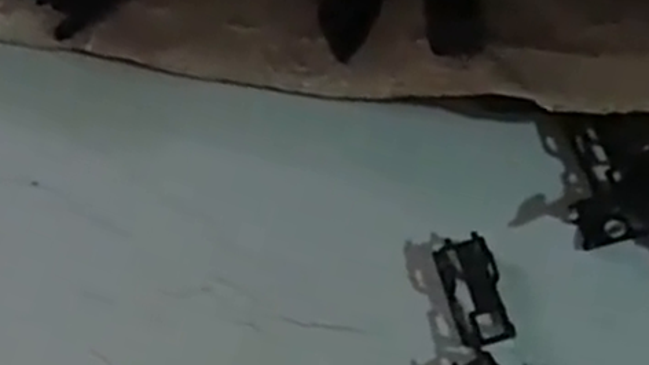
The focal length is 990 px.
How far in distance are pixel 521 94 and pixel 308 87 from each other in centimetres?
8.0

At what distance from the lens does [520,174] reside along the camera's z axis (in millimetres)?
377

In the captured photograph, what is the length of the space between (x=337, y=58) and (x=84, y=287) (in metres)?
0.128

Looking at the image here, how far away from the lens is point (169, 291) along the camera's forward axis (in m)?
0.354

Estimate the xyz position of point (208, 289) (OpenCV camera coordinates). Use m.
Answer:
(-0.042, 0.039, 0.355)

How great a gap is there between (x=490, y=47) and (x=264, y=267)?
0.116 meters

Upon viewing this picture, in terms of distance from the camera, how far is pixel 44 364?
340mm

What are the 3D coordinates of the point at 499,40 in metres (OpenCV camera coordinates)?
(0.064, -0.052, 0.368)

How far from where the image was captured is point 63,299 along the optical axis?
0.350 metres

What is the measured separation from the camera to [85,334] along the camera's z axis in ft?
1.137

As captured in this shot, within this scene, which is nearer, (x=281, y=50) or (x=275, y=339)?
(x=275, y=339)

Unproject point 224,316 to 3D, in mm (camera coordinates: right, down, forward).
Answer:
(-36, 48, 352)

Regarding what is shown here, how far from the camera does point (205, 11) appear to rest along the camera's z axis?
392 mm

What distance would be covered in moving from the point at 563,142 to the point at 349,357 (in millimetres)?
117

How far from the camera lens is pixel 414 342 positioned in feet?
1.159

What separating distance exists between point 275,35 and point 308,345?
0.122 meters

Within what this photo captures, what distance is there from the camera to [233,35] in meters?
0.389

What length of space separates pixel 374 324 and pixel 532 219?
0.239 feet

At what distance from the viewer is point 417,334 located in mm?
354
